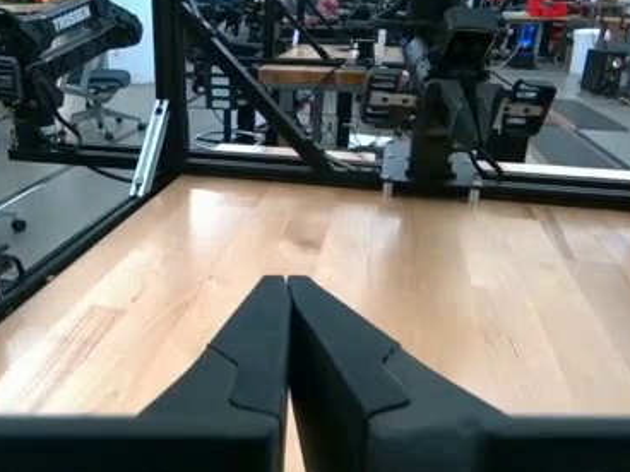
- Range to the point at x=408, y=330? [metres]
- Roughly 0.45 m
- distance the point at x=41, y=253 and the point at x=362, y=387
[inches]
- Roughly 21 in
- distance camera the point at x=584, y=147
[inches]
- Roughly 149 in
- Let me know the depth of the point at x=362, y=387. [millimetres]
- Roughly 68 mm
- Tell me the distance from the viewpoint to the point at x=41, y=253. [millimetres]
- Roughly 528 mm
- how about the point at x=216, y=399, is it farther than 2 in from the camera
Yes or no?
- Yes
